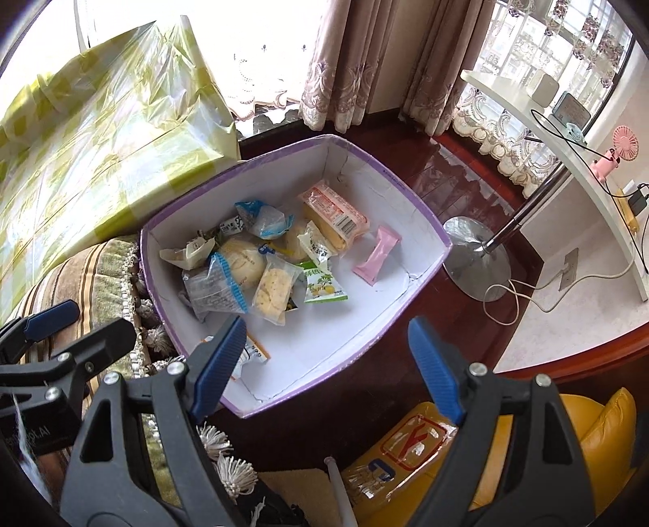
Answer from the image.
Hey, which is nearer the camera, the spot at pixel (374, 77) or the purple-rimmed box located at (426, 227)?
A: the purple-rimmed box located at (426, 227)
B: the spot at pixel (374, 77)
A: the purple-rimmed box located at (426, 227)
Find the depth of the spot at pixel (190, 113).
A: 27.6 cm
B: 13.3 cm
A: 27.6 cm
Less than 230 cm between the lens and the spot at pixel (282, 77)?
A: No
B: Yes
B: Yes
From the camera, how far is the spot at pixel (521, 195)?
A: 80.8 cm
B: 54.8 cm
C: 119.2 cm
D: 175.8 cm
C: 119.2 cm
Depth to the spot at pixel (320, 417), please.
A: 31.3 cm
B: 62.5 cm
B: 62.5 cm
